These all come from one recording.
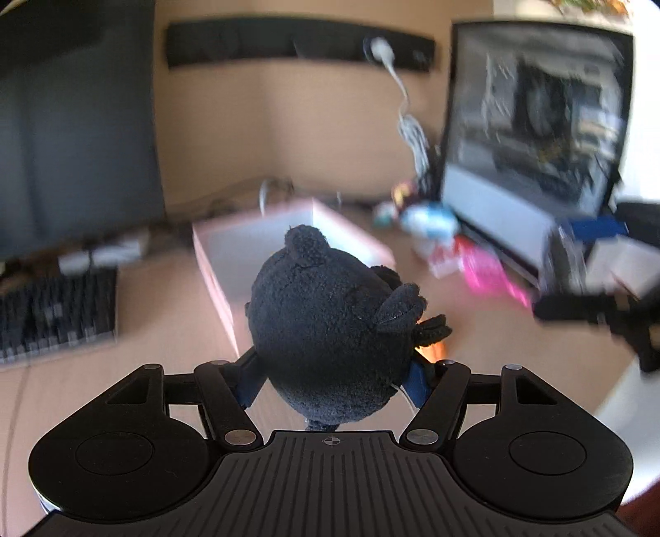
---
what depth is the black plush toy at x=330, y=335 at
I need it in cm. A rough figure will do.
10 centimetres.
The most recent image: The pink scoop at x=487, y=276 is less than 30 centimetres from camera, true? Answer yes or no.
No.
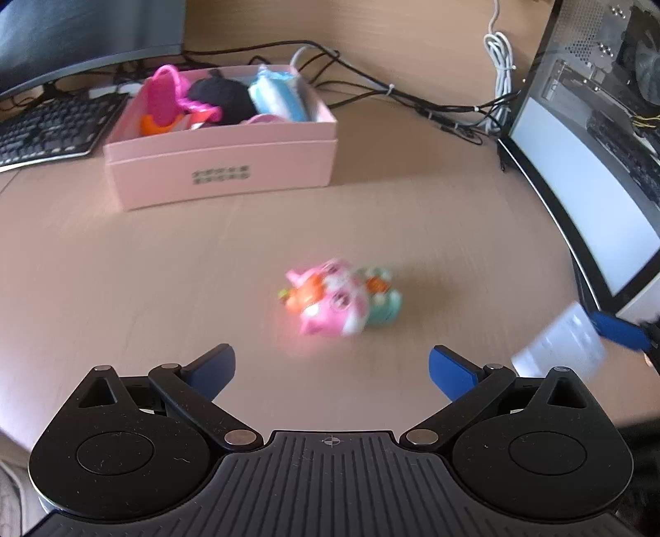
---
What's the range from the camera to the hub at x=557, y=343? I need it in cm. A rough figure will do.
15 centimetres.
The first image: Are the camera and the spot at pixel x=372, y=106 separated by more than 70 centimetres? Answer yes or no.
No.
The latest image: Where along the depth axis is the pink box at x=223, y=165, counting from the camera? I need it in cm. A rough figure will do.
23 centimetres.
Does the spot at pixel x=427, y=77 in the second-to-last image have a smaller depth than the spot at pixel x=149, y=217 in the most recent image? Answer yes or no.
No.
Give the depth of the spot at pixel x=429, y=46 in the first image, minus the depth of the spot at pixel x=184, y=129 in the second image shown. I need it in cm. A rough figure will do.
21 centimetres.
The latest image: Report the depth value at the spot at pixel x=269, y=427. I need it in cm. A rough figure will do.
16 centimetres.
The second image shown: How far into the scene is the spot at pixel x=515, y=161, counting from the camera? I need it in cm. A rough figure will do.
39 centimetres.
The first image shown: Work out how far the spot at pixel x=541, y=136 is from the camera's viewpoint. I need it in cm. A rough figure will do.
36 centimetres.
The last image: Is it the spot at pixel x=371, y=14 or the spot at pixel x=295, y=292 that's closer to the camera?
The spot at pixel x=295, y=292.
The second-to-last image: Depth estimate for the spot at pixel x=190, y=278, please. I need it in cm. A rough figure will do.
41 centimetres.
